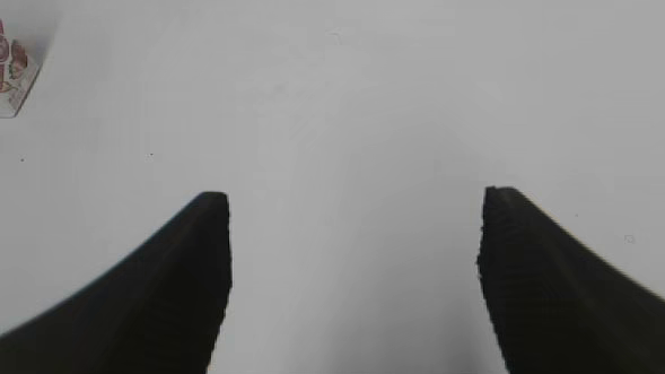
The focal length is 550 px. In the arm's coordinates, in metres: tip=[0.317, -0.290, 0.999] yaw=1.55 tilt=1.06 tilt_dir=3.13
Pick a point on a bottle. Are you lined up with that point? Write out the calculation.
Bottle: at (12, 72)
Spot straight below the gripper: below the image
Offset right in the image ≈ -0.258 m
Offset up in the image ≈ 0.228 m
Image right, in the arm's axes = (cos(yaw), sin(yaw)) = (cos(1.55), sin(1.55)) = (0.021, 1.000)
Image up, in the arm's axes = (-sin(yaw), cos(yaw)) = (-1.000, 0.021)
Move = offset right * image right + offset up * image up = -0.258 * (0.021, 1.000) + 0.228 * (-1.000, 0.021) = (-0.233, -0.253) m
New position = tip + move = (0.317, -0.290) + (-0.233, -0.253) = (0.084, -0.543) m
Length of the move = sqrt((-0.233)^2 + (-0.253)^2) = 0.344 m
Lined up (within 0.02 m)? 0.344 >= 0.02, so no
